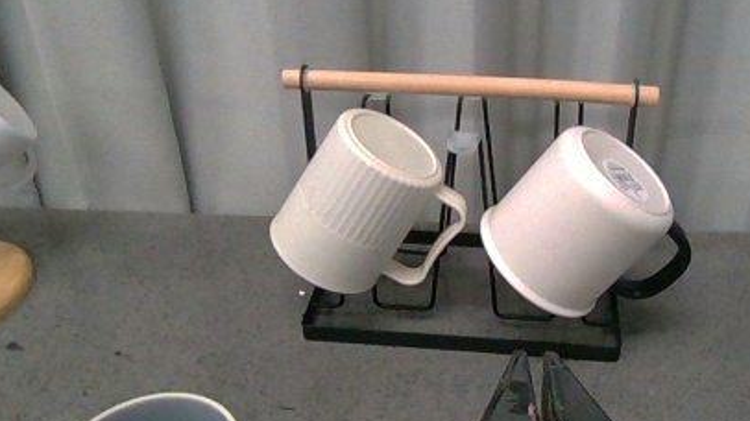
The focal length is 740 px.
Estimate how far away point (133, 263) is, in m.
0.61
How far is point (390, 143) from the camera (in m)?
0.46
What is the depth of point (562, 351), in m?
0.51
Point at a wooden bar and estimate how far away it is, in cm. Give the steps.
Pixel: (320, 80)
Edge pixels: (281, 76), (657, 96)
Span in the image = sqrt((657 - 281)^2 + (96 - 76)^2) = 377 px
Physical span ≈ 24.9 cm
Depth = focal length * physical span / span in the image = 740 * 24.9 / 377 = 48.9 cm
